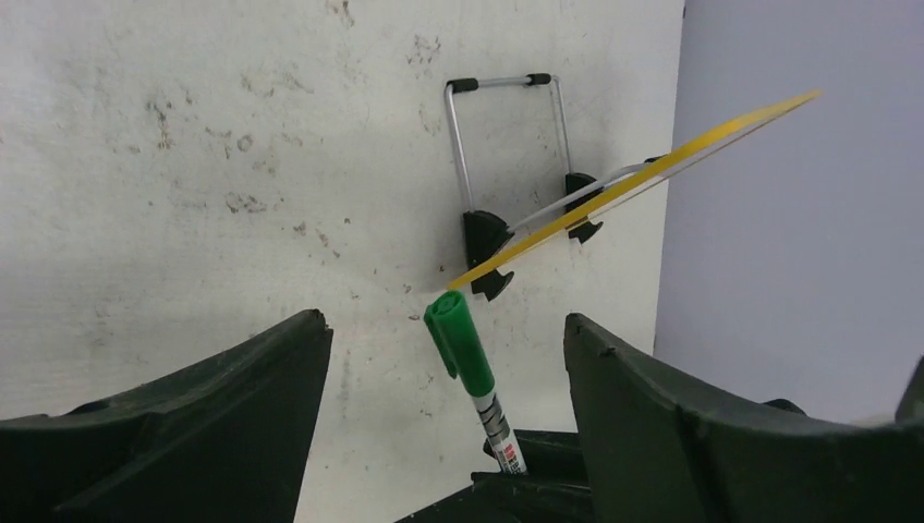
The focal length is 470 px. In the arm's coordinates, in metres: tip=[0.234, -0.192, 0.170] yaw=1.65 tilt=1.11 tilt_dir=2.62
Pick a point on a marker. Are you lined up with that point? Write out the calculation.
Marker: pixel (447, 318)
Where the gripper would land if lowered straight down: (443, 321)
Offset right in the image ≈ -0.005 m
Offset up in the image ≈ 0.002 m
Image right, in the arm's axes = (cos(yaw), sin(yaw)) = (cos(1.65), sin(1.65)) = (-0.079, 0.997)
Image up, in the arm's axes = (-sin(yaw), cos(yaw)) = (-0.997, -0.079)
Move = offset right × image right + offset up × image up = -0.005 × (-0.079, 0.997) + 0.002 × (-0.997, -0.079) = (-0.002, -0.005) m
Target = tip + move = (0.234, -0.192) + (-0.002, -0.005) = (0.232, -0.197) m
Length of the move = √((-0.002)² + (-0.005)²) = 0.005 m
Lined up (within 0.02 m)? 0.005 < 0.02, so yes
